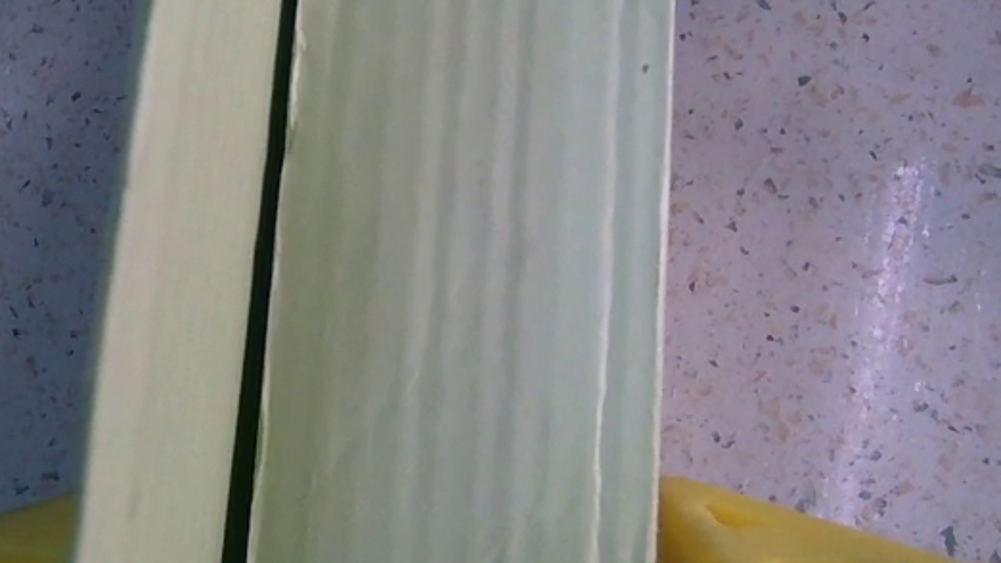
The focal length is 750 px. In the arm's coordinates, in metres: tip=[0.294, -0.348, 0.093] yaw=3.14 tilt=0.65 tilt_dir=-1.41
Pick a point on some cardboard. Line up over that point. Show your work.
Cardboard: at (452, 540)
Where the gripper would land: (410, 516)
Error right in the image ≈ 0.008 m
Error up in the image ≈ 0.002 m
Image right, in the arm's axes = (cos(yaw), sin(yaw)) = (cos(3.14), sin(3.14)) = (-1.000, 0.002)
Image up, in the arm's axes = (-sin(yaw), cos(yaw)) = (-0.002, -1.000)
Move = error right × image right + error up × image up = 0.008 × (-1.000, 0.002) + 0.002 × (-0.002, -1.000) = (-0.008, -0.002) m
New position = tip + move = (0.294, -0.348) + (-0.008, -0.002) = (0.286, -0.350) m
Length of the move = √((-0.008)² + (-0.002)²) = 0.008 m
Lined up to begin with (within 0.02 m)? 0.008 < 0.02, so yes
